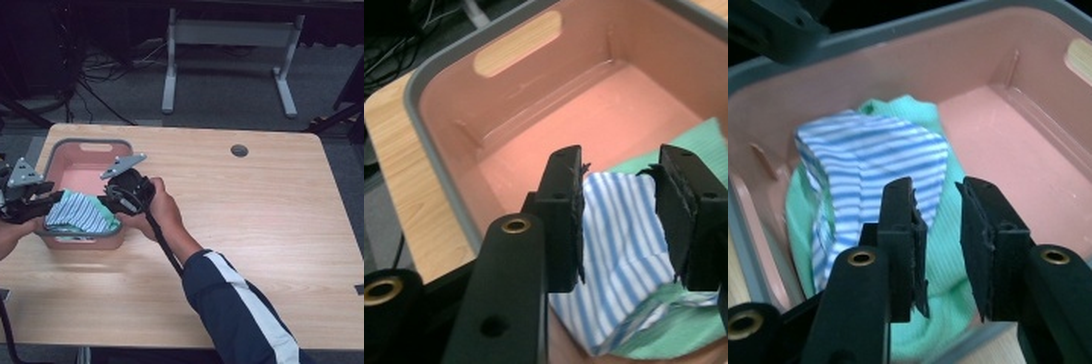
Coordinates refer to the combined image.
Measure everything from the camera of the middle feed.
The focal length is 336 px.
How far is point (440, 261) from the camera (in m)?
0.26
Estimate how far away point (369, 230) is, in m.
1.13
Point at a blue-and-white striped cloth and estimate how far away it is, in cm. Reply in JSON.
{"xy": [620, 249], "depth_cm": 20.4}
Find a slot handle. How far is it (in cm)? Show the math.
Location: (517, 44)
Edge pixels: (474, 70), (562, 17)
Size in pixels = √((562 − 474)² + (70 − 17)²) = 103 px
True size ≈ 8.6 cm
Depth = focal length × true size ÷ size in pixels = 336 × 8.6 ÷ 103 = 28.1 cm
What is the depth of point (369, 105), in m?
0.38
